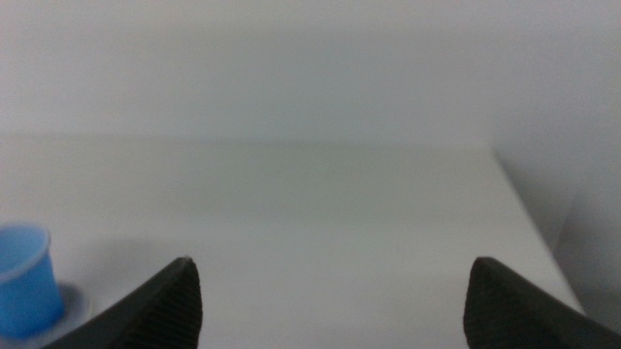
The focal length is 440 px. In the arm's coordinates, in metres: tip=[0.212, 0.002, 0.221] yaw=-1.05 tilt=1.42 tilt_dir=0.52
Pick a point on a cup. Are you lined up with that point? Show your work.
Cup: pixel (26, 282)
Going straight down, the gripper lands: below the image
Error right in the image ≈ -0.216 m
Error up in the image ≈ 0.156 m
Image right, in the arm's axes = (cos(yaw), sin(yaw)) = (cos(-1.05), sin(-1.05)) = (0.498, -0.867)
Image up, in the arm's axes = (-sin(yaw), cos(yaw)) = (0.867, 0.498)
Move = error right × image right + error up × image up = -0.216 × (0.498, -0.867) + 0.156 × (0.867, 0.498) = (0.028, 0.265) m
Goal = tip + move = (0.212, 0.002) + (0.028, 0.265) = (0.240, 0.267) m
Length of the move = √(0.028² + 0.265²) = 0.266 m
Lined up (within 0.02 m)? 0.266 ≥ 0.02, so no
